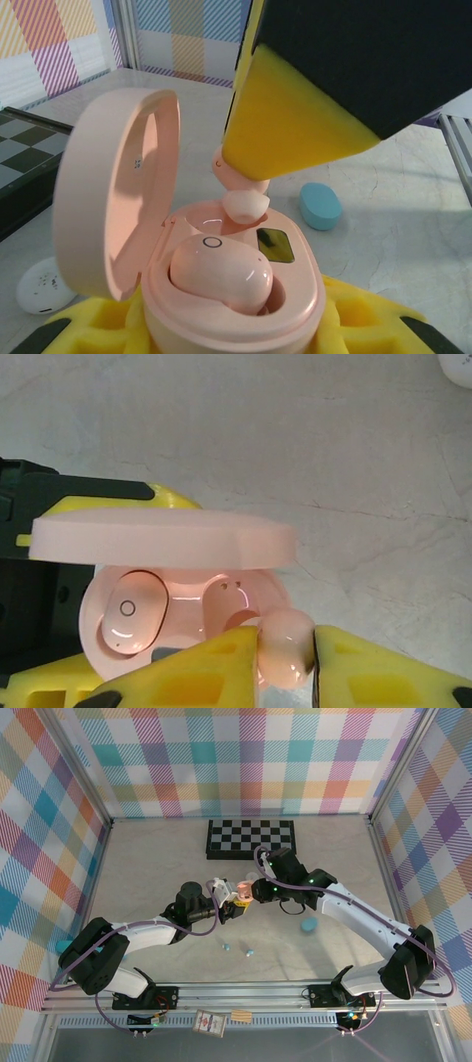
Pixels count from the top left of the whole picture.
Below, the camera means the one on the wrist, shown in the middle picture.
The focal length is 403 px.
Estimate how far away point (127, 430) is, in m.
0.369
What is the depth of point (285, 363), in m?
0.314
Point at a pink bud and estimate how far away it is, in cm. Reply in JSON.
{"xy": [286, 651], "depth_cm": 8.3}
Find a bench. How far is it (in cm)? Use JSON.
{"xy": [263, 372], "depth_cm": 32.1}
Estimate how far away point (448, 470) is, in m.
0.258
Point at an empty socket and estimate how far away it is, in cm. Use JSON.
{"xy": [220, 605], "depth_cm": 10.8}
